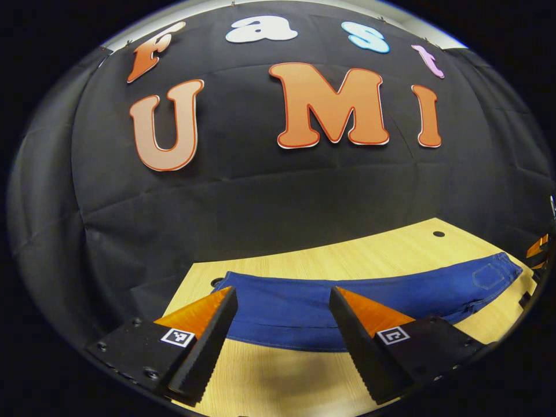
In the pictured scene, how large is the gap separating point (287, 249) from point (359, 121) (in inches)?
22.43

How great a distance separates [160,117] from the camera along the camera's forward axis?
449 millimetres

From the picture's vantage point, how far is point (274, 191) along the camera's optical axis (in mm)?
581

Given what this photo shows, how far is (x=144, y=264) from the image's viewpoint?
24.11 inches

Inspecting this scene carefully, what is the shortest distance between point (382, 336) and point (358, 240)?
2.227ft

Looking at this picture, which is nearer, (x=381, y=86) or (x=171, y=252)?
(x=381, y=86)

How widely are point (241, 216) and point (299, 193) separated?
21.3 cm

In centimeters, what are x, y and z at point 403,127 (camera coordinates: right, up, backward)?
(41.9, 31.2, -46.1)

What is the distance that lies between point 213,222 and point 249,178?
220mm

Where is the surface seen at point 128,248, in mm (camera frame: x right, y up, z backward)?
(-622, -185, -568)

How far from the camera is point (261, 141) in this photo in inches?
19.89

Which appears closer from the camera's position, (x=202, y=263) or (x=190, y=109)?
(x=190, y=109)

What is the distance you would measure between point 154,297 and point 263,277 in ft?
1.923

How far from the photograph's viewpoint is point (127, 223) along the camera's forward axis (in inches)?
21.63

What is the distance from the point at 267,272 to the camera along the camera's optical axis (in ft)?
1.925

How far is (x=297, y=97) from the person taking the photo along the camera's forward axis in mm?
436

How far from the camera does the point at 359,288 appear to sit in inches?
16.36

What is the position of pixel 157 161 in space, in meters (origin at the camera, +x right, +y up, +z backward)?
(-0.404, 0.182, -0.510)

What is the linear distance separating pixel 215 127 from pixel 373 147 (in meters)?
0.494

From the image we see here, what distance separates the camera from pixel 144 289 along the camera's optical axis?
605 mm

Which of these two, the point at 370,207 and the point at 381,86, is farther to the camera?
the point at 370,207
